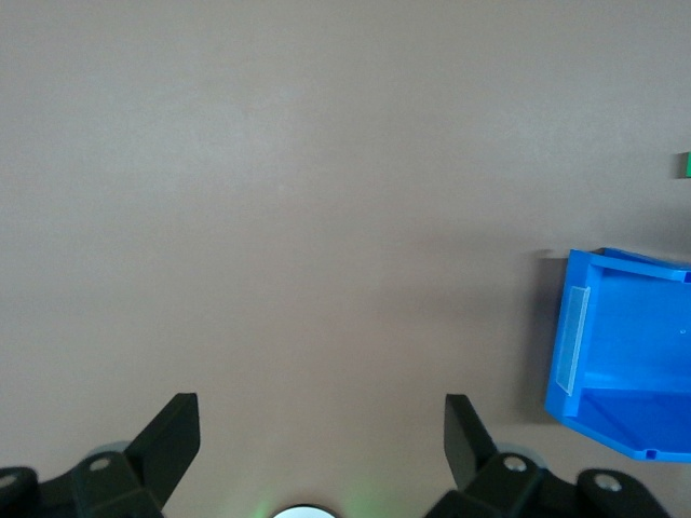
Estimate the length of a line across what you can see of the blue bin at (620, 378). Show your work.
Actual span ≈ 26.2 cm
Edges: (618, 250), (618, 450)
Span in the image = 450 - 250 = 200 px
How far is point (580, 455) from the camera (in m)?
0.669
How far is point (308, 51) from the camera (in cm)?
56.1
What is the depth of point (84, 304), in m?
0.637
